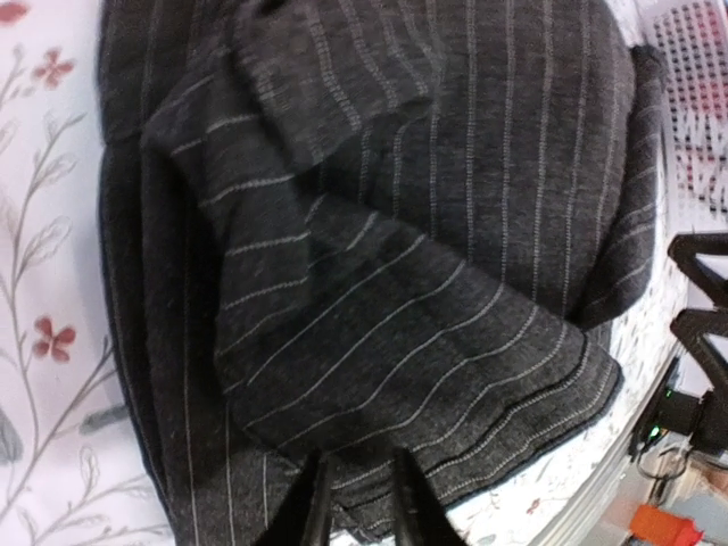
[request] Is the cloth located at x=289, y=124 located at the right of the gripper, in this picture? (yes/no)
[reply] No
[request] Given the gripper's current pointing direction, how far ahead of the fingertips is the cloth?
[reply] 6 mm
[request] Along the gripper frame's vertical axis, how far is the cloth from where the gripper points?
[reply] Up 82 mm
